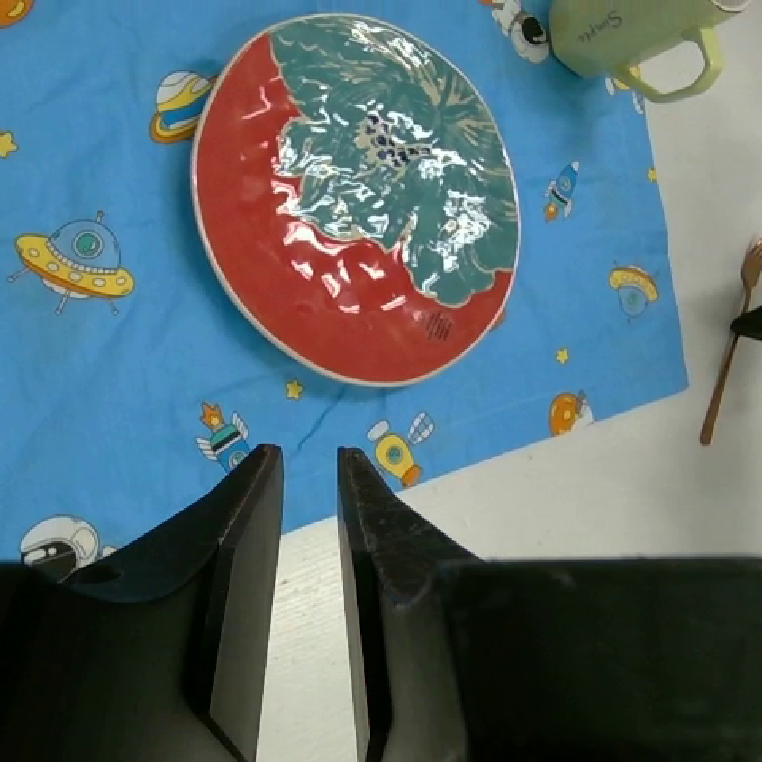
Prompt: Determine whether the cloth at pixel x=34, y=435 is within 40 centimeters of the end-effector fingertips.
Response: Yes.

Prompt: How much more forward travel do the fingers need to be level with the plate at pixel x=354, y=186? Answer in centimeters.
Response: Estimated 24.6 centimeters.

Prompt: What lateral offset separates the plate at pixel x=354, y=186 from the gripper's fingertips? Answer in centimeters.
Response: About 2.2 centimeters to the right, I think.

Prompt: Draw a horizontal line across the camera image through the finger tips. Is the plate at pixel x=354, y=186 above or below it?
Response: The plate at pixel x=354, y=186 appears above the finger tips in the camera image.

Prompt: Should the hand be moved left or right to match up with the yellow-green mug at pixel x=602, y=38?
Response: Right, no doubt.

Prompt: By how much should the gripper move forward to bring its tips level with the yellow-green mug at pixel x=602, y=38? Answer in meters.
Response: The yellow-green mug at pixel x=602, y=38: 0.365 meters.

